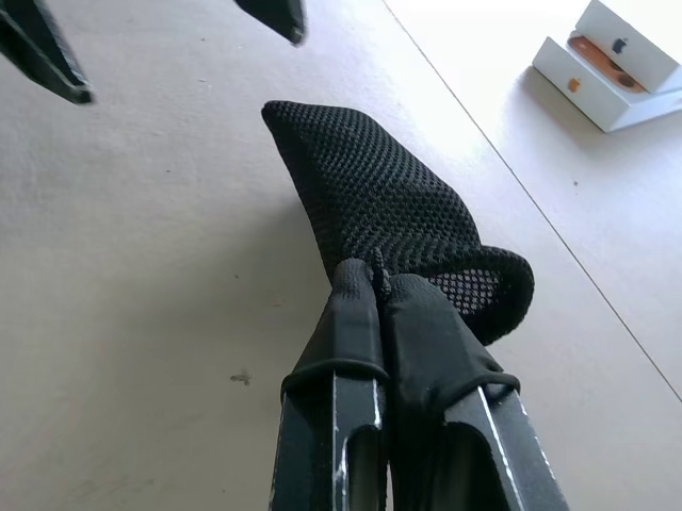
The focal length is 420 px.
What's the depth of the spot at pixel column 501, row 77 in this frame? approximately 0.353 m
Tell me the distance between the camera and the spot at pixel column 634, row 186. approximately 0.304 m
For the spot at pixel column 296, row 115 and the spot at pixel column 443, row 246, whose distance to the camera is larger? the spot at pixel column 296, row 115
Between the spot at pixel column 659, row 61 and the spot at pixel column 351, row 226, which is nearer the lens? the spot at pixel column 351, row 226
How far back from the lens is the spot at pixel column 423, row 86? approximately 0.331 m
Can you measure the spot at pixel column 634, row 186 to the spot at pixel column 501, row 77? approximately 0.138 m
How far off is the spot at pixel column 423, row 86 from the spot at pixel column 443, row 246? approximately 0.224 m
